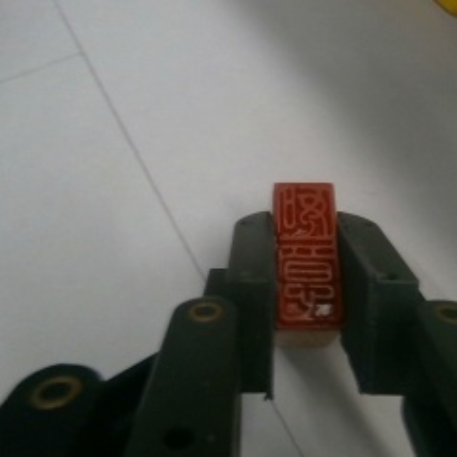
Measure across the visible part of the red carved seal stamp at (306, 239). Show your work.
Actual size ≈ 3.4 cm
Endpoints: (304, 184), (310, 333)
Size in pixels = √((310 - 304)² + (333 - 184)²) = 149 px
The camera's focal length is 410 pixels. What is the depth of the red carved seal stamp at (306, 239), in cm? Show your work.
Depth = focal length × actual size / size in pixels = 410 × 3.4 / 149 = 9.4 cm
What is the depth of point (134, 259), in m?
0.116
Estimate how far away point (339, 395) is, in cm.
10.1
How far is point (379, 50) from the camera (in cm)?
15.3
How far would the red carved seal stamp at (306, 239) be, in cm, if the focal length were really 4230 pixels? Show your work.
Depth = focal length × actual size / size in pixels = 4230 × 3.4 / 149 = 96.5 cm
